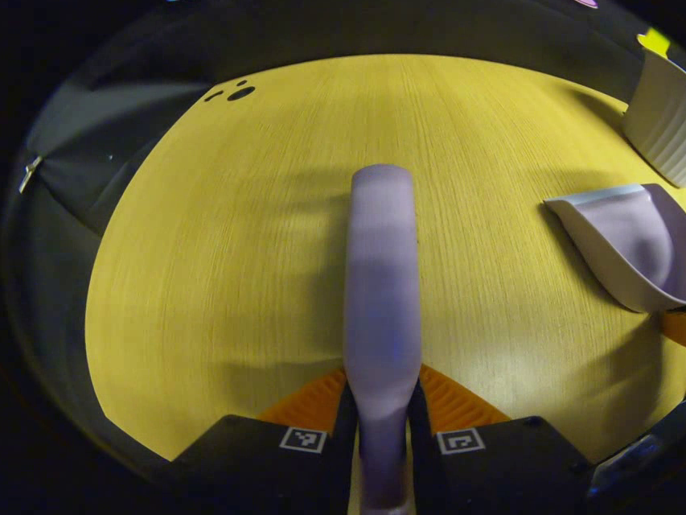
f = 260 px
Point (479, 314) is how far from the camera? 15.2 centimeters.
Can you measure point (347, 391) to the yellow table at (227, 261)? 14.8 centimeters.
How much distance separates the camera from the yellow table at (227, 261)? 19.8 centimeters.
Estimate how far from the lens point (355, 63) is. 32.9 centimeters.
Taking point (249, 364) as the closer one, how much farther is point (436, 153)? 4.2 centimeters.
How much distance lies between point (214, 138) and point (347, 402), point to point? 35.9 centimeters.
Find out if point (347, 402) is farther than 22 centimeters from the camera No.
